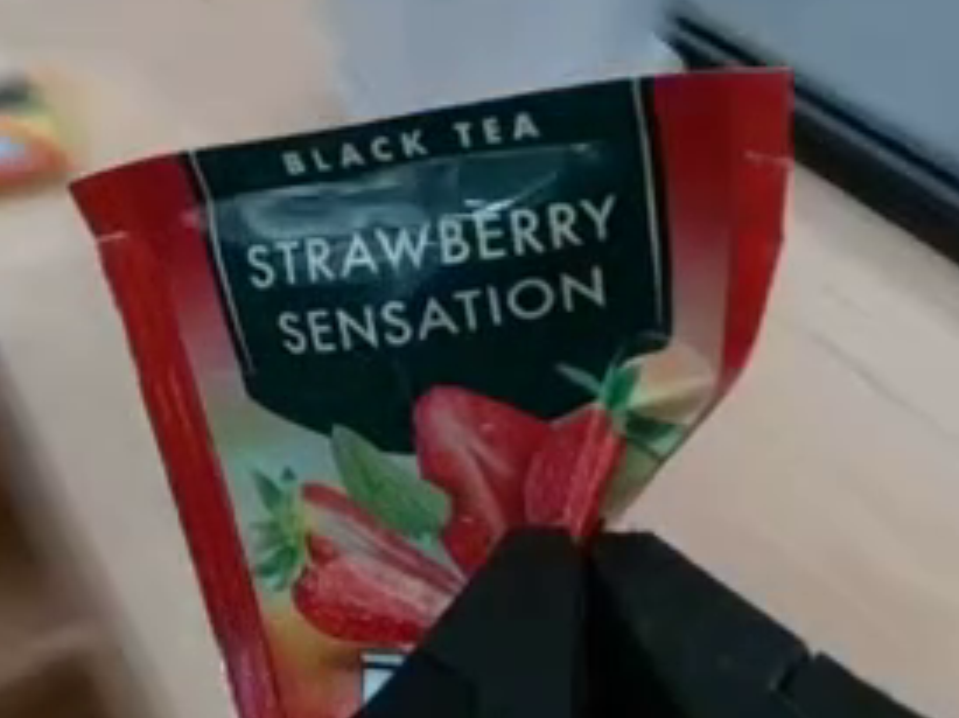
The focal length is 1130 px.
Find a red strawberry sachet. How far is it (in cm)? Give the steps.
Pixel: (439, 295)
Edge pixels: (174, 480), (765, 296)
Apparent size = sqrt((765 - 174)**2 + (480 - 296)**2) = 619 px
Physical size ~ 6.4 cm
Depth = focal length * physical size / apparent size = 1130 * 6.4 / 619 = 11.7 cm
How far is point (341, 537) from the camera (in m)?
0.117
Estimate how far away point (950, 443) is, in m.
0.318
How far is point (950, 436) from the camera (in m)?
0.320
